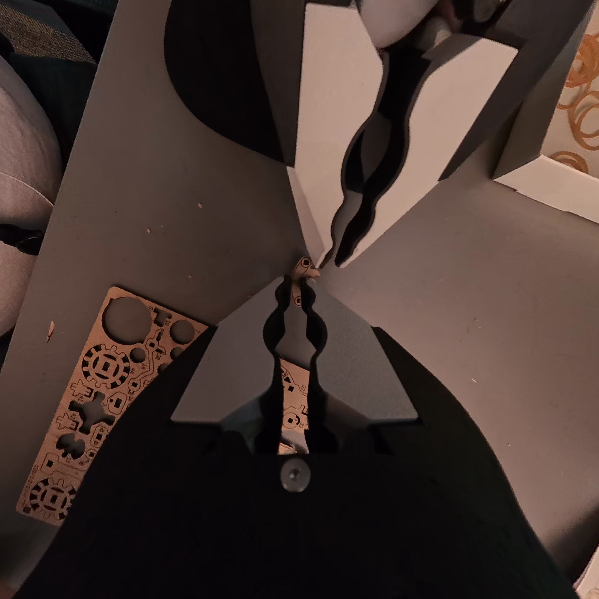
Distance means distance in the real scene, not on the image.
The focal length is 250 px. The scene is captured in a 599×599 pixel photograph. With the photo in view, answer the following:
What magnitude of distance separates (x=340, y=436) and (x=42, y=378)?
206 millimetres

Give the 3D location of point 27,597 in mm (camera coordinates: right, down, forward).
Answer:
(-43, 47, 40)

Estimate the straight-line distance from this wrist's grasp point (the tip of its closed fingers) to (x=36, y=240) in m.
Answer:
0.242

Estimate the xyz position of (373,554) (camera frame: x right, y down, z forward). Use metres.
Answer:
(0.012, 0.041, 0.041)

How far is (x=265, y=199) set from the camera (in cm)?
16.5

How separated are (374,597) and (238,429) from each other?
1.62 inches

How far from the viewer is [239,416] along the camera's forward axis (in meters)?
0.065

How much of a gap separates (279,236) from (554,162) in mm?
158

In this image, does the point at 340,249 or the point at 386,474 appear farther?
the point at 340,249

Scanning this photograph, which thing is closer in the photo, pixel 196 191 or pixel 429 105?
pixel 429 105

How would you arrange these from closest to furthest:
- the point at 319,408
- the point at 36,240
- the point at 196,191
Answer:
the point at 319,408 → the point at 196,191 → the point at 36,240

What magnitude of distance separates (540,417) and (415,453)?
0.202 meters

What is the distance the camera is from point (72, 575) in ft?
0.127

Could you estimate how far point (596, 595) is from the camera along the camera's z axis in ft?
0.578

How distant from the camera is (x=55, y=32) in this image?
30.59 inches

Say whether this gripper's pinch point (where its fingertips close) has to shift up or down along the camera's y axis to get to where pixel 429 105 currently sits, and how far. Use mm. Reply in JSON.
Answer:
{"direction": "up", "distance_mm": 51}

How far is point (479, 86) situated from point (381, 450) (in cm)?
11.2

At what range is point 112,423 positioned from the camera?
169 millimetres

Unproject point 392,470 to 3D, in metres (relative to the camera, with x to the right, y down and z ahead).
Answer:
(0.019, 0.034, 0.051)

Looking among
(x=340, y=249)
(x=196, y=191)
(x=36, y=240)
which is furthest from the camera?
(x=36, y=240)

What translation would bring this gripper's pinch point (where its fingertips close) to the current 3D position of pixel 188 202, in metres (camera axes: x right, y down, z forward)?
(-0.070, -0.050, 0.010)

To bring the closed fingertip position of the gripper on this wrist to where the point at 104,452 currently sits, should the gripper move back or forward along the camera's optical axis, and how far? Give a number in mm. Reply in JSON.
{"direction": "back", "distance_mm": 96}

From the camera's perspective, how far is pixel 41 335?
0.542 feet

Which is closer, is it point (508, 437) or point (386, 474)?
point (386, 474)

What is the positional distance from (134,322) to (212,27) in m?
0.179

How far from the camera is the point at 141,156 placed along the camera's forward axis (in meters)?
0.160

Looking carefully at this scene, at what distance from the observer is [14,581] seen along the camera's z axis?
17.5cm
